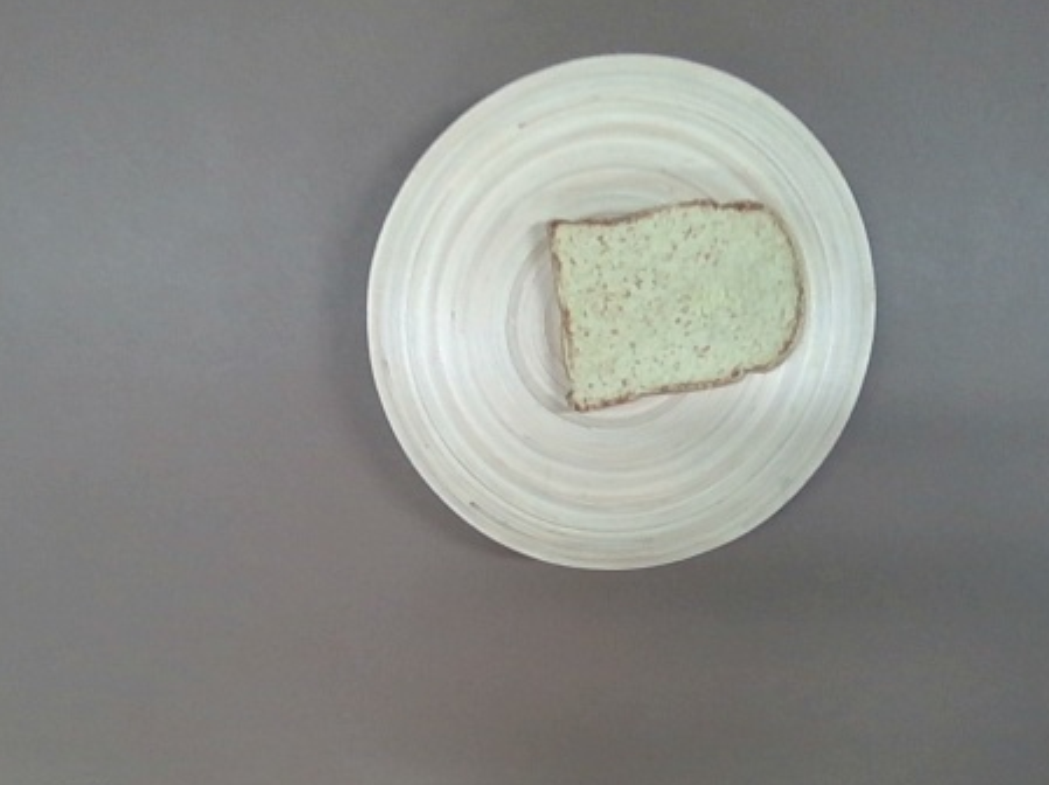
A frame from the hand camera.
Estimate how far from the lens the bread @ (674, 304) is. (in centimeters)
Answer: ~54.2 centimeters
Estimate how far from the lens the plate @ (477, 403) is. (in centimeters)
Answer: ~56.9 centimeters
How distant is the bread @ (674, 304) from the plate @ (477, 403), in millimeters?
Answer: ~132 millimeters
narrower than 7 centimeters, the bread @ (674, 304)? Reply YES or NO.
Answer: NO
